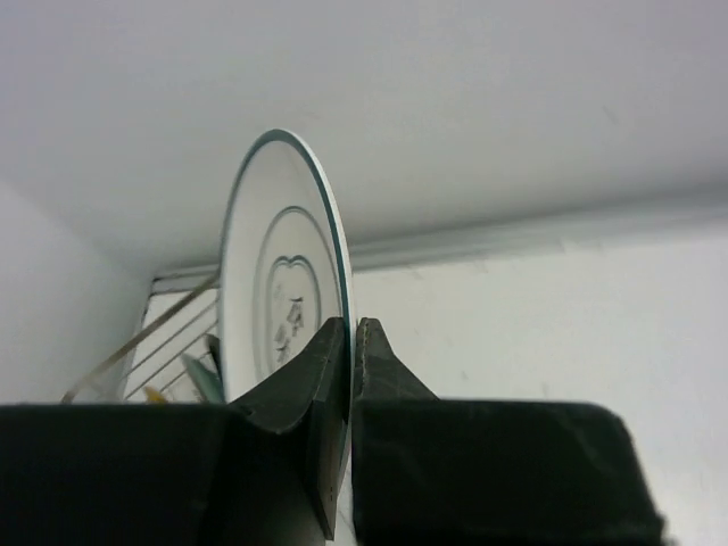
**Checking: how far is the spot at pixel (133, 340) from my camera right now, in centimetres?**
63.7 centimetres

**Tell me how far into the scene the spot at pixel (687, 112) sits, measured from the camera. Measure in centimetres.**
48.7 centimetres

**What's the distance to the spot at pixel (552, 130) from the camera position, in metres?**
0.506 metres

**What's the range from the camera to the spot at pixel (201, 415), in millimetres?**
37 millimetres

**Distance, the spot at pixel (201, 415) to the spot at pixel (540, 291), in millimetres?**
545 millimetres

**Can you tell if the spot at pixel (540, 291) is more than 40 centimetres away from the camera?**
yes

